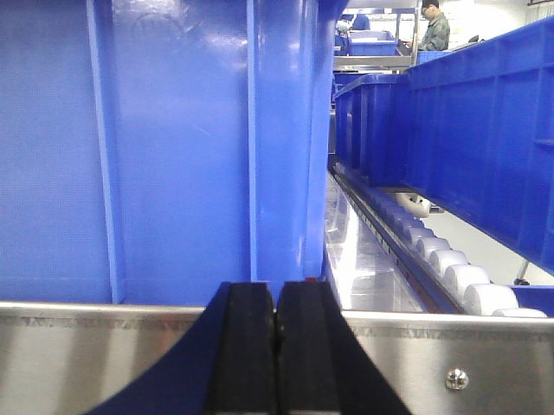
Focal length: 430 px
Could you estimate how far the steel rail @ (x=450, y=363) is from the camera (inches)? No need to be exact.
8 in

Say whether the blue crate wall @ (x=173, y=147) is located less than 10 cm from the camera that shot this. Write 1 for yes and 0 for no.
0

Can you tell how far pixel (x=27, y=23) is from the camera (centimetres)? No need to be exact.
20 cm

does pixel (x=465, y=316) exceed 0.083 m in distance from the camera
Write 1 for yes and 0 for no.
1

